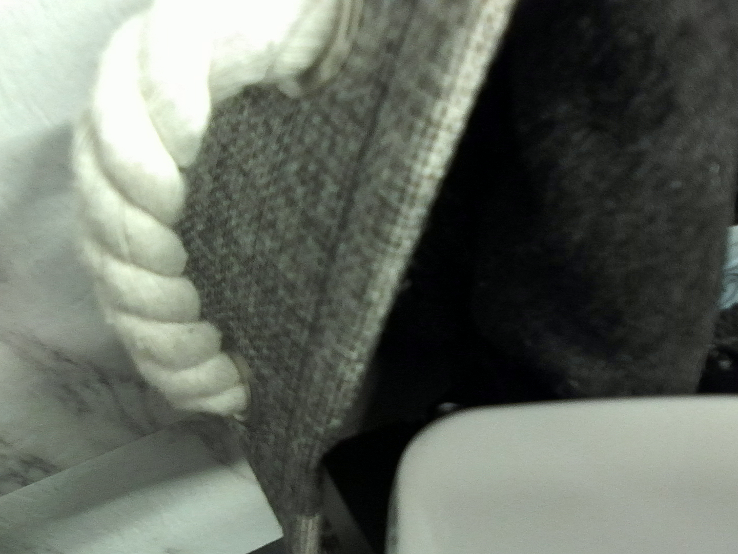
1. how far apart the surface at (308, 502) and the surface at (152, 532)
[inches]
Around 8.9 inches, point to point.
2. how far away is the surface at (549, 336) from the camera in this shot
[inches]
3.8 inches, roughly.
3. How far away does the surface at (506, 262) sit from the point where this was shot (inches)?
Maybe 3.9 inches.
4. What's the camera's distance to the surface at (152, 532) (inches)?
I'd estimate 11.2 inches.
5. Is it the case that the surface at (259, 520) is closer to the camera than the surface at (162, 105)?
nope
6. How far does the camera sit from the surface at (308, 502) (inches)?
Estimated at 4.3 inches.
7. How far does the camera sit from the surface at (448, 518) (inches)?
2.6 inches.
